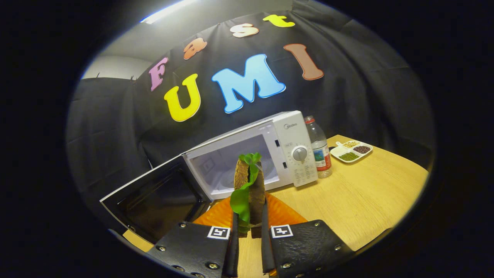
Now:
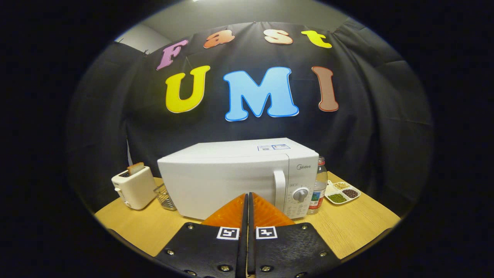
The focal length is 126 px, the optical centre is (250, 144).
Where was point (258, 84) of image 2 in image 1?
[242, 75]
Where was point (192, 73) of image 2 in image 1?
[183, 84]
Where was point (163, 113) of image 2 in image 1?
[171, 125]
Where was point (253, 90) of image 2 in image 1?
[240, 82]
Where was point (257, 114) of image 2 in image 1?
[251, 99]
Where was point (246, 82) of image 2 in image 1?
[232, 76]
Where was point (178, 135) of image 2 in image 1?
[192, 138]
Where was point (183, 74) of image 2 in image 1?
[177, 87]
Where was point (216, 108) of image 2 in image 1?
[215, 106]
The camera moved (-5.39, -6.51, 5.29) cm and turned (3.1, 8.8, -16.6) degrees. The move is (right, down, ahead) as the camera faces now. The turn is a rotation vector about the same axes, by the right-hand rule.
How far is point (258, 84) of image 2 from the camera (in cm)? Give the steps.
Same point in image 1: (242, 75)
Lens distortion: too large to triangulate
Estimated depth ~ 54.4 cm
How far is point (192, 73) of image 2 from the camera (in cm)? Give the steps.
Same point in image 1: (183, 84)
Lens distortion: too large to triangulate
Estimated depth ~ 55.9 cm
